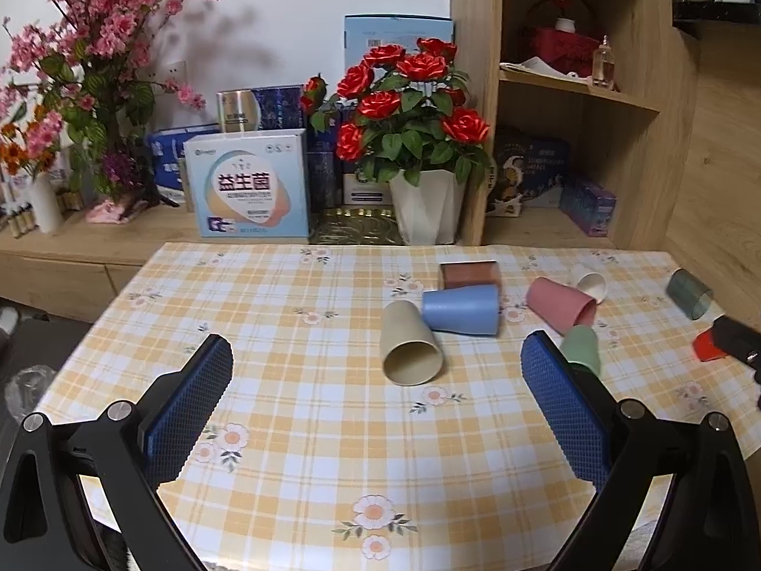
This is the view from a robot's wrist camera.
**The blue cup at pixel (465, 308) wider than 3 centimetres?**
Yep

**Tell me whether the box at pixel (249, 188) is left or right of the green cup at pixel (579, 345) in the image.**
left

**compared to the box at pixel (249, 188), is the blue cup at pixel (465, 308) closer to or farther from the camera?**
closer

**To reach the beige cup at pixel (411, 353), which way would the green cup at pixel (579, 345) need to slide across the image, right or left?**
left

